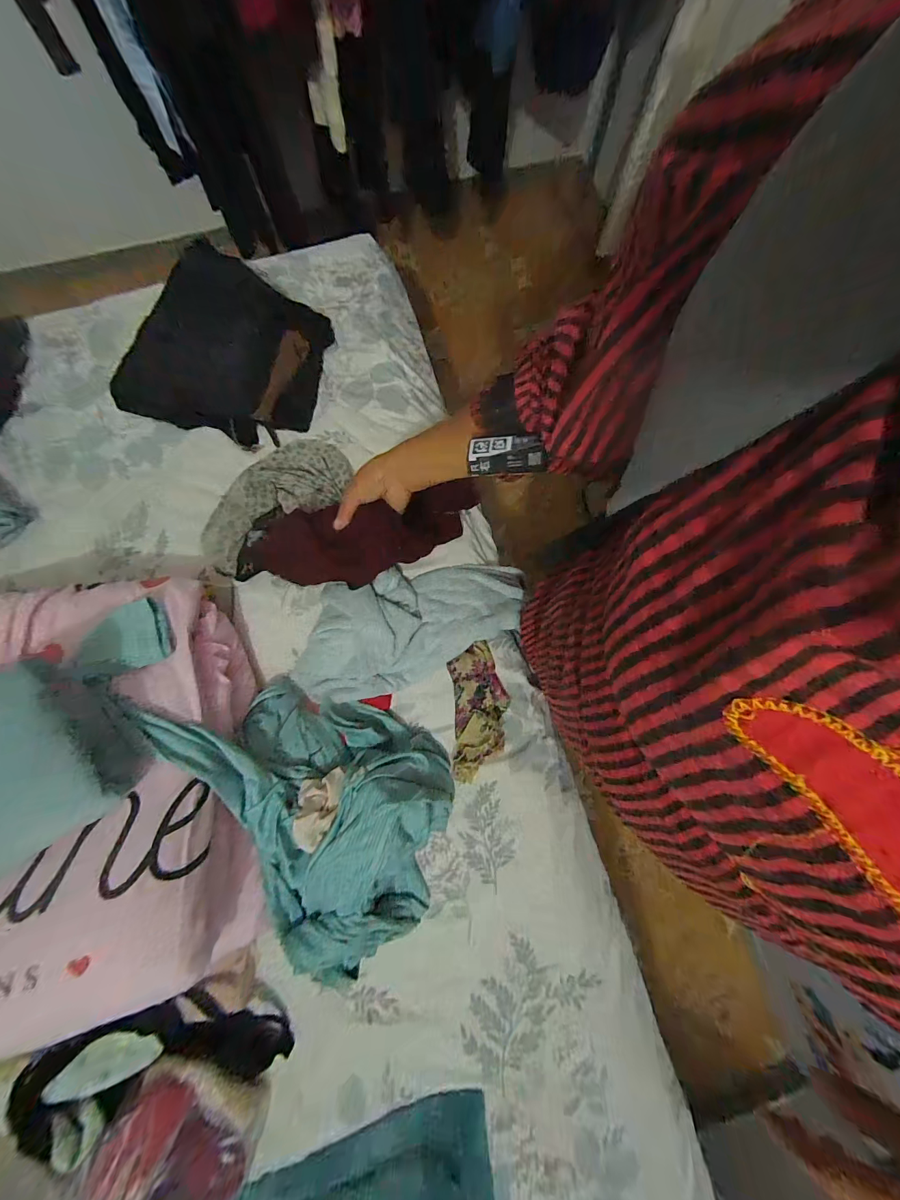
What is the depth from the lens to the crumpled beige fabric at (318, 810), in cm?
60.0
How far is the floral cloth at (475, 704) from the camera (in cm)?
69.6
